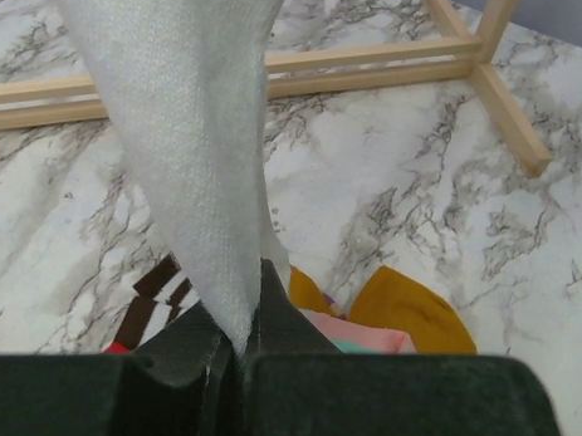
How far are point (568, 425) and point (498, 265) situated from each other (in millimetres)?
113

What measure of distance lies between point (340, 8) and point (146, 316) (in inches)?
16.40

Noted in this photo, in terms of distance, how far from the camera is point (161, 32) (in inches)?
2.99

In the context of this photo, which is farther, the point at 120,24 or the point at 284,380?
the point at 120,24

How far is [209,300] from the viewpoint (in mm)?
94

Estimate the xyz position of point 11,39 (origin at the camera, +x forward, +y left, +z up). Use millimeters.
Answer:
(508, 298, 191)

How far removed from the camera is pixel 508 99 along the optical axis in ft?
1.450

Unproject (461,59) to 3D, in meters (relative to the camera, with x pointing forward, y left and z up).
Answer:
(0.480, -0.166, 0.154)

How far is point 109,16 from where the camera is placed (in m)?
0.074

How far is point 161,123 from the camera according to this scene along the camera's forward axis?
0.259 ft

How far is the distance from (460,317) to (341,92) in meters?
0.241

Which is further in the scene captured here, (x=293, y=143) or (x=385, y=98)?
(x=385, y=98)

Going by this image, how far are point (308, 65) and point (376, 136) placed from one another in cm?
8.7

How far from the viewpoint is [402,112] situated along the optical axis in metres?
0.463

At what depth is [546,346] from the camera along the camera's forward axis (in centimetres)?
33.5

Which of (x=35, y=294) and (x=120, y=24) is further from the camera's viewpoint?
(x=35, y=294)

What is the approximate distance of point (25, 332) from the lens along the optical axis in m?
0.323
